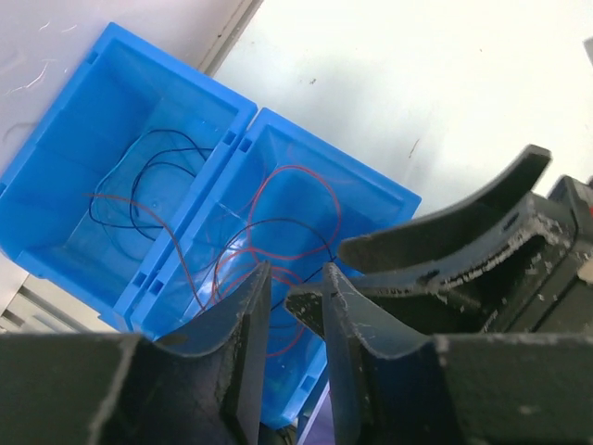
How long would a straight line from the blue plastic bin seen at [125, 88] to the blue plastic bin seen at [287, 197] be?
0.195 m.
